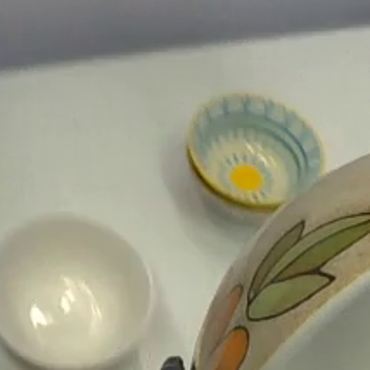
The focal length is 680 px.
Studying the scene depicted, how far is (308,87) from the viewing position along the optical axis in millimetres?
724

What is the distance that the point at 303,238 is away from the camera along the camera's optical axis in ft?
0.350

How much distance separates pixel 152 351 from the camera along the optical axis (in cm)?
52.3

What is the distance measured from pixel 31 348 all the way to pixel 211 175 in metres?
0.218

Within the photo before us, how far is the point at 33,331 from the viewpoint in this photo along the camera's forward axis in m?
0.511

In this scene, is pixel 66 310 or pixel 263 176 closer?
pixel 66 310

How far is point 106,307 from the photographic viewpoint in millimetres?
515

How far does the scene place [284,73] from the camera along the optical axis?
73.2 cm

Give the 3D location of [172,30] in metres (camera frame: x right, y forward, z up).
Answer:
(-0.014, 0.815, 0.175)

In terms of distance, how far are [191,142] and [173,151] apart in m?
0.066

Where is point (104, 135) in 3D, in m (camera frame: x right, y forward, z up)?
(-0.074, 0.647, 0.044)

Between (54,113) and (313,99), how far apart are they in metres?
0.262

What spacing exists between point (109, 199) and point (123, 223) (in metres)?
0.028

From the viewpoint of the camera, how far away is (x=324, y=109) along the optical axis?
708 mm

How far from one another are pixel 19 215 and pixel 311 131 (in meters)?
0.262

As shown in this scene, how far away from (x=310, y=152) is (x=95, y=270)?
0.702ft

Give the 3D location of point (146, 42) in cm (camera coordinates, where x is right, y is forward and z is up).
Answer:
(-4.4, 81.6, 16.2)

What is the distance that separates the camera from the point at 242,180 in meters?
0.610

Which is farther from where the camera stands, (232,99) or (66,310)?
(232,99)

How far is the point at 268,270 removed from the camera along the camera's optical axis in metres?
0.107
